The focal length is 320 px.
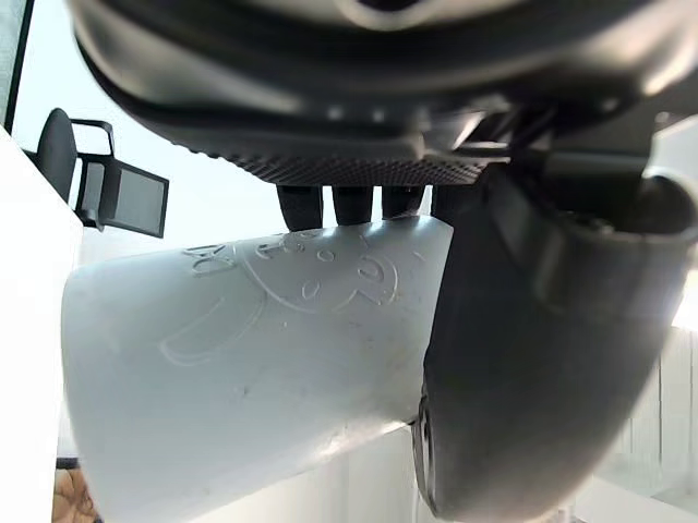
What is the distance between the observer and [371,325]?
0.085 metres

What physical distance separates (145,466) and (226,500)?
23 mm

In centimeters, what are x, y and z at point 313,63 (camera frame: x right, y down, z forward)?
(-0.7, -3.0, 4.5)

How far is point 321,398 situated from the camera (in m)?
0.078

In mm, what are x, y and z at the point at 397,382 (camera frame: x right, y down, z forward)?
(9, 27, 83)

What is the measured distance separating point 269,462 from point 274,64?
8.2cm

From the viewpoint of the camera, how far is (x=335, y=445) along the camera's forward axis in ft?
0.272

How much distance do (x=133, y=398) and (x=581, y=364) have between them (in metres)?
0.083

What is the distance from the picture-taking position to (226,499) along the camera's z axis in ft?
0.258

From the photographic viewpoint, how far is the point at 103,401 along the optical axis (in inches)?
2.57

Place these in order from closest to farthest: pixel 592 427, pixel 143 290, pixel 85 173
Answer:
pixel 592 427, pixel 143 290, pixel 85 173

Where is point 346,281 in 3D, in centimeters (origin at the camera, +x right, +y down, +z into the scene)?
(-0.5, 0.1, 8.9)

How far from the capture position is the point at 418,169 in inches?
2.88

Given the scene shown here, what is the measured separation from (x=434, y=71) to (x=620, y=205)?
0.112 ft

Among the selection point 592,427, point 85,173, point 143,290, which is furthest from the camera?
point 85,173

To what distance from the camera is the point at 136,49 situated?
4.3 cm

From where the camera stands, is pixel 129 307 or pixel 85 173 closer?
pixel 129 307

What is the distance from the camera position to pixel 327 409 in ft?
0.258

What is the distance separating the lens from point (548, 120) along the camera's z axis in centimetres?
5.0

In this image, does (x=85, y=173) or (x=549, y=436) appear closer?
(x=549, y=436)

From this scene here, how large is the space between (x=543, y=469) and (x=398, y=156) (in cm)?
6.6

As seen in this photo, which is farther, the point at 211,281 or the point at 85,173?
the point at 85,173

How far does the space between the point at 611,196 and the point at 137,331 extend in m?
0.093
